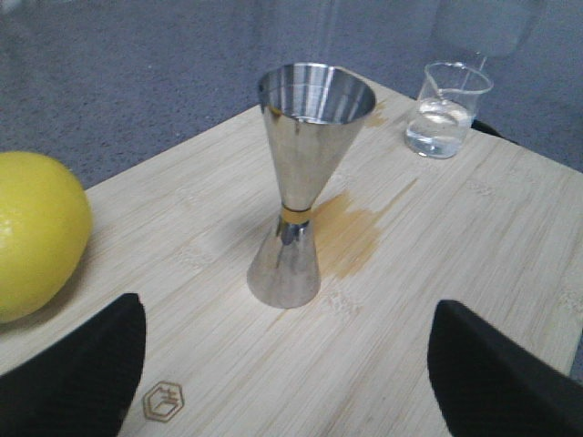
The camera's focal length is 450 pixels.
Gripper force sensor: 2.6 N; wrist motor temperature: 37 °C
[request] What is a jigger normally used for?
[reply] Measuring liquid for drinks.
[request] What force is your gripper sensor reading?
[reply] 2.6 N.
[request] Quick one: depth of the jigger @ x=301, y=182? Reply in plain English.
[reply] The jigger @ x=301, y=182 is at a depth of 7.4 inches.
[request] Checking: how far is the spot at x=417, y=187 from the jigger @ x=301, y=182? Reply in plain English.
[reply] Measured in 3D, the distance from the spot at x=417, y=187 to the jigger @ x=301, y=182 is 6.4 inches.
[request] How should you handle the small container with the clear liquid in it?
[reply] Grip it gently and keep it upright, since it looks like glass and could spill or break.
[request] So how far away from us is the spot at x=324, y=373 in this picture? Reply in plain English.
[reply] Relative to the camera, the spot at x=324, y=373 sits at a depth of 8.3 inches.
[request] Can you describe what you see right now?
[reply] A shiny metal double-ended cup stands on a light wooden board between two dark gripper fingers, with a rounded yellow object at the left and a small glass beaker of clear liquid at the back.
